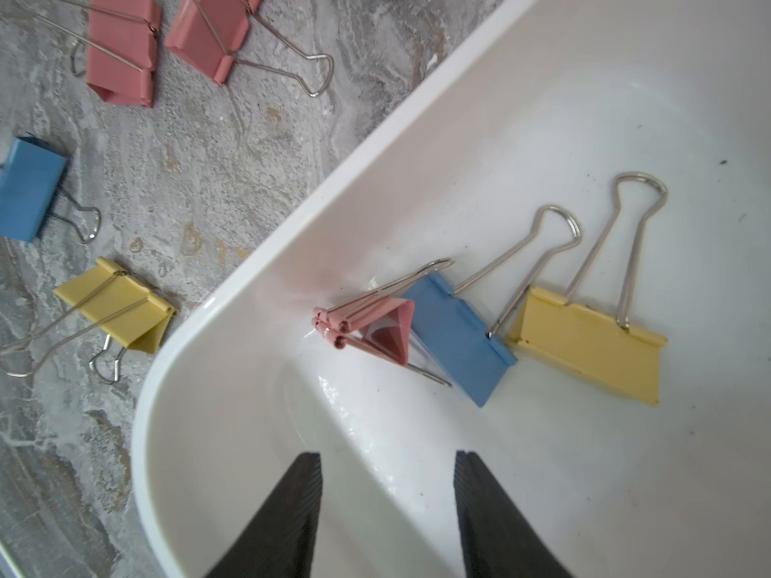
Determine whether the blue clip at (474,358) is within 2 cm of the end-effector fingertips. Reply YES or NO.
NO

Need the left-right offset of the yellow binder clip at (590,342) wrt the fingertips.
7.4 cm right

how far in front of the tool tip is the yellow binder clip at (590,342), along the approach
about 3.8 cm

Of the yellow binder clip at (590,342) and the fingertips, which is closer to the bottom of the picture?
the fingertips

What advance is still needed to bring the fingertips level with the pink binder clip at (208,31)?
about 11.9 cm

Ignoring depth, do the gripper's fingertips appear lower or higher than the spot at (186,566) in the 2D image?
higher

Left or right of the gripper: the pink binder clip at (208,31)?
left

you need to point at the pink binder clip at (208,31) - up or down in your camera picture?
up

